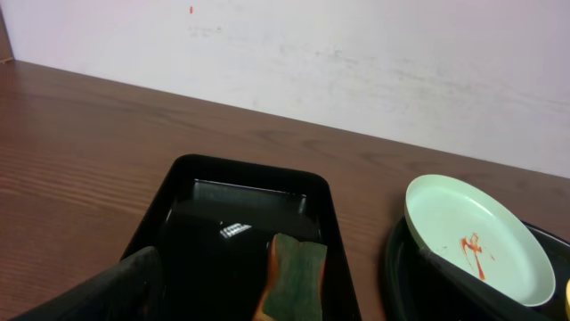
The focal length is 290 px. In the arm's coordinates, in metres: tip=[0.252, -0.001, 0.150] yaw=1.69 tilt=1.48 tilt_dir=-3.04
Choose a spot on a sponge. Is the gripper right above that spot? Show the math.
Sponge: pixel (298, 276)
Spot straight below the gripper: below the image
Offset right in the image ≈ 0.039 m
Offset up in the image ≈ 0.097 m
Image right, in the arm's axes = (cos(yaw), sin(yaw)) = (cos(1.69), sin(1.69)) = (-0.119, 0.993)
Image up, in the arm's axes = (-sin(yaw), cos(yaw)) = (-0.993, -0.119)
Move = offset right * image right + offset up * image up = 0.039 * (-0.119, 0.993) + 0.097 * (-0.993, -0.119) = (-0.101, 0.027) m
New position = tip + move = (0.252, -0.001) + (-0.101, 0.027) = (0.151, 0.026) m
Distance to move = sqrt((-0.101)^2 + 0.027^2) = 0.105 m
Lined up (within 0.02 m)? 0.105 >= 0.02, so no
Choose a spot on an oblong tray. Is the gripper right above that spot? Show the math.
Oblong tray: pixel (223, 214)
Spot straight below the gripper: below the image
Offset right in the image ≈ -0.041 m
Offset up in the image ≈ 0.186 m
Image right, in the arm's axes = (cos(yaw), sin(yaw)) = (cos(1.69), sin(1.69)) = (-0.119, 0.993)
Image up, in the arm's axes = (-sin(yaw), cos(yaw)) = (-0.993, -0.119)
Move = offset right * image right + offset up * image up = -0.041 * (-0.119, 0.993) + 0.186 * (-0.993, -0.119) = (-0.180, -0.063) m
New position = tip + move = (0.252, -0.001) + (-0.180, -0.063) = (0.072, -0.064) m
Distance to move = sqrt((-0.180)^2 + (-0.063)^2) = 0.191 m
Lined up (within 0.02 m)? 0.191 >= 0.02, so no
